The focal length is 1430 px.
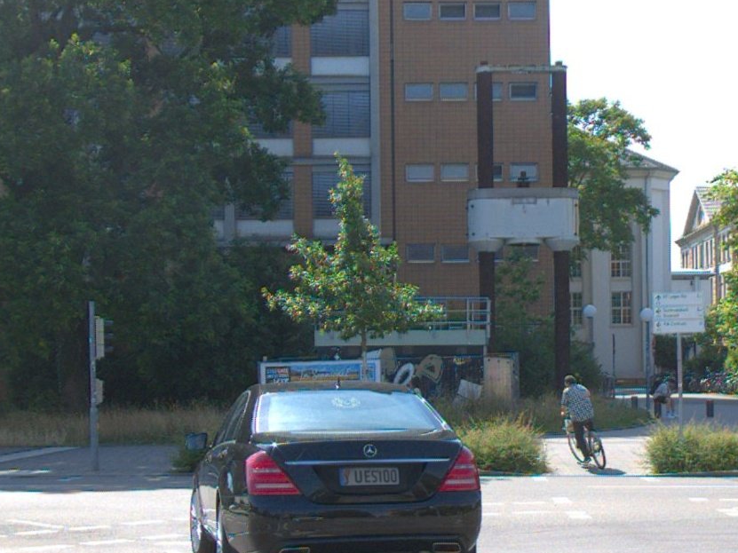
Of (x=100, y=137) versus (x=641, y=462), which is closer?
(x=641, y=462)

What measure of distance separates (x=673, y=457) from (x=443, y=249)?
40613mm

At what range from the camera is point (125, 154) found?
44148mm

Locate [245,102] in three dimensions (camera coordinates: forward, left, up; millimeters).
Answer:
(48160, 4008, 5429)

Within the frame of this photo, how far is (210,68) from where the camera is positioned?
43.6 meters

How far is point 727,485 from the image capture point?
23203 mm

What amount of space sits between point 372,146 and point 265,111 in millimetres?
20619

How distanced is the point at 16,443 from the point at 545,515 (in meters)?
24.5

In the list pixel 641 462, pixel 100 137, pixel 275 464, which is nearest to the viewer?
pixel 275 464

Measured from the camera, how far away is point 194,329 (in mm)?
41822

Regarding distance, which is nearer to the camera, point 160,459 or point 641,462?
point 641,462

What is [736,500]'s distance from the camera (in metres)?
19.9

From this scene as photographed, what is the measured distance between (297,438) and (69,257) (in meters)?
31.2

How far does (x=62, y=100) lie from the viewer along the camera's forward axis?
129ft

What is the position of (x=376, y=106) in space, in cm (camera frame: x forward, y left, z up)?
(6781, -35, 754)

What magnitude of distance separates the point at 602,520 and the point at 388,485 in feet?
25.6

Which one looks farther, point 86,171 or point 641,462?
point 86,171

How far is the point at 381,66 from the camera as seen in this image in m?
67.9

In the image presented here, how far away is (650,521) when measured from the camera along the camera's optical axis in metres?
16.3

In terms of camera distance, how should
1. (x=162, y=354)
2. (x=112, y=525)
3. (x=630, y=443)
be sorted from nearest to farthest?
1. (x=112, y=525)
2. (x=630, y=443)
3. (x=162, y=354)

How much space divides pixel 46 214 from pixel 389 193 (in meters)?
28.1

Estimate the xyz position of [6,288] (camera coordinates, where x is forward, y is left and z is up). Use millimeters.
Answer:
(39554, 9680, -323)

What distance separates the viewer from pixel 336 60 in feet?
224
